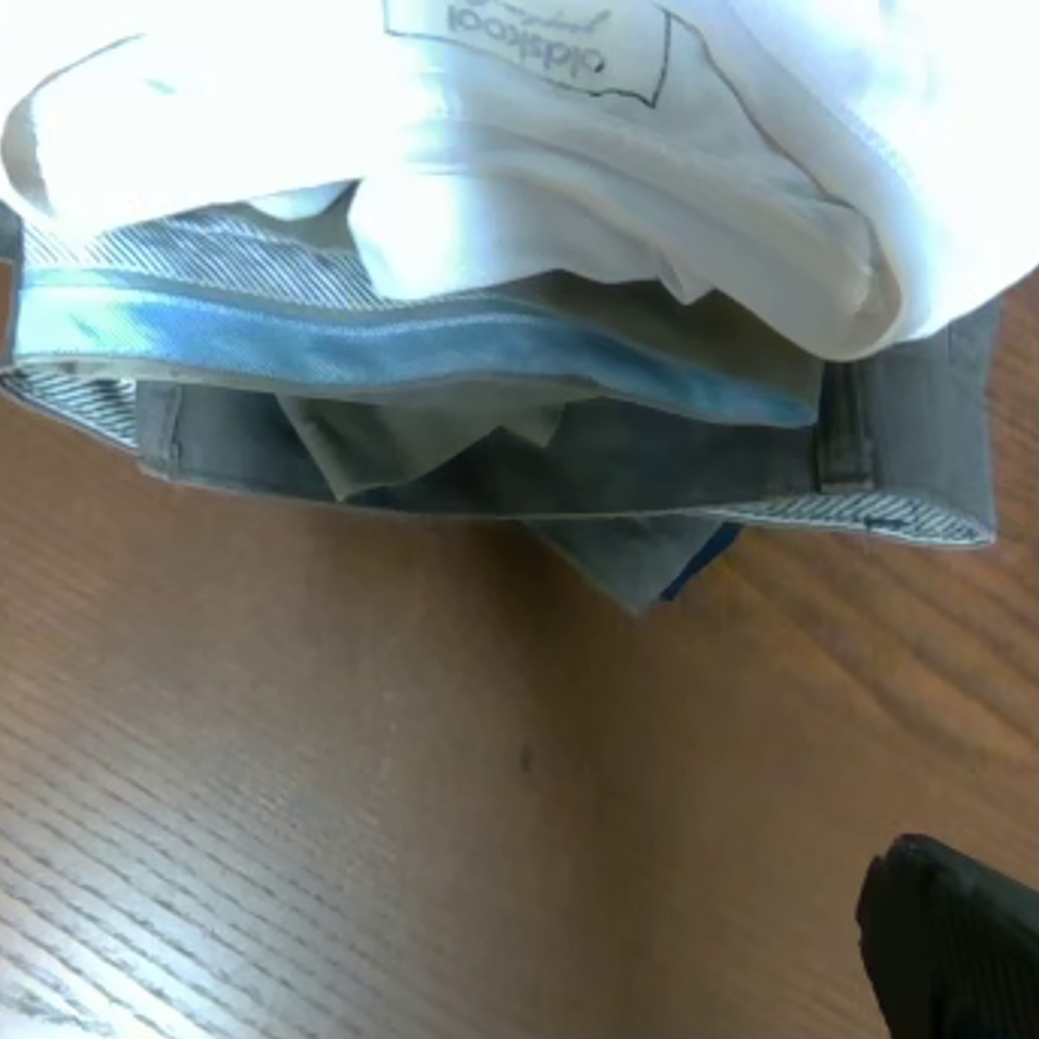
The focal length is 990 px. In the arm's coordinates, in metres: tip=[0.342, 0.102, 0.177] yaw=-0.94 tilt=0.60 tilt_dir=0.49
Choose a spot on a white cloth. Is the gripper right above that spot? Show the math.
White cloth: pixel (807, 155)
Going straight down, the gripper lands at: (333, 749)
Error right in the picture ≈ 0.088 m
Error up in the picture ≈ 0.124 m
Picture right, in the arm's axes = (cos(yaw), sin(yaw)) = (cos(-0.94), sin(-0.94)) = (0.590, -0.808)
Picture up, in the arm's axes = (-sin(yaw), cos(yaw)) = (0.808, 0.590)
Move = error right × picture right + error up × picture up = 0.088 × (0.590, -0.808) + 0.124 × (0.808, 0.590) = (0.152, 0.002) m
New position = tip + move = (0.342, 0.102) + (0.152, 0.002) = (0.494, 0.104) m
Length of the move = √(0.152² + 0.002²) = 0.152 m
Lined up (within 0.02 m)? 0.152 ≥ 0.02, so no
